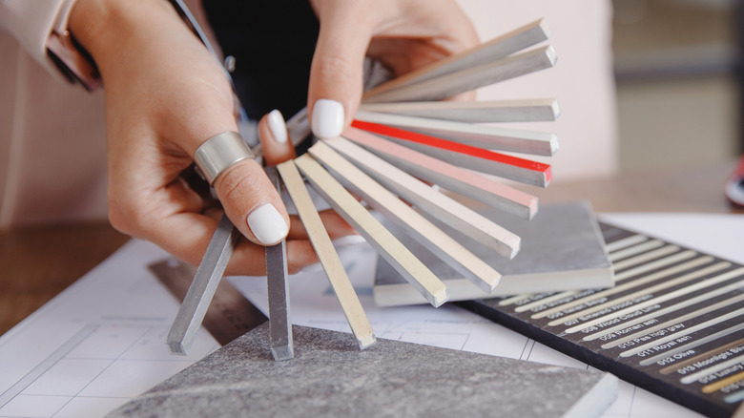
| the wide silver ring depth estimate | 14.6 in |
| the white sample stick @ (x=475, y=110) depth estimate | 14.9 in |
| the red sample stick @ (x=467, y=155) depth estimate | 14.4 in |
